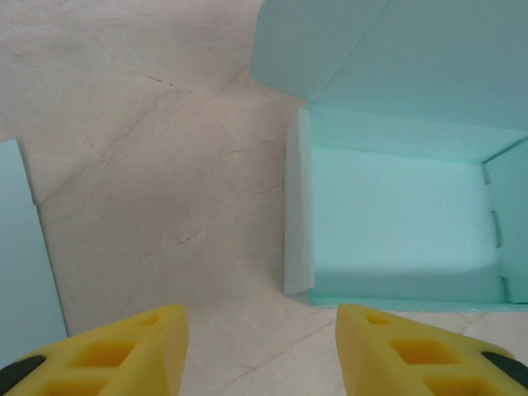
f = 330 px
(1) If the jaws kept going straight ahead, would they pass within 5 centimeters of the paper box at <395, 223>? Yes or no?
Solution: No
(2) What is the projected distance from the fingertips to the paper box at <395, 223> along the approach direction?
Solution: 11.4 centimeters
